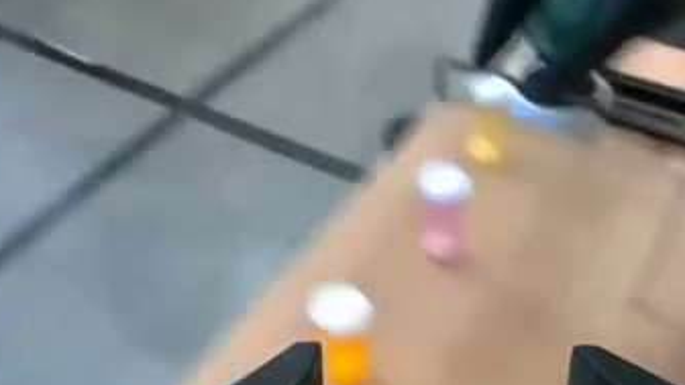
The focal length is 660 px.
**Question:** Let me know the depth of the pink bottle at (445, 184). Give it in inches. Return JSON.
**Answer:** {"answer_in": 14.9}

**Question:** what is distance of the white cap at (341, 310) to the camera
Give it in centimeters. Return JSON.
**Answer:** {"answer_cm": 31.9}

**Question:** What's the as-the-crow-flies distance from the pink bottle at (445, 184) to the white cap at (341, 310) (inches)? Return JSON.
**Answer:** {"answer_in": 4.1}

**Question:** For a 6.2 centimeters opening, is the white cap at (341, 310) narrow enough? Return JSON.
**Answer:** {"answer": true}

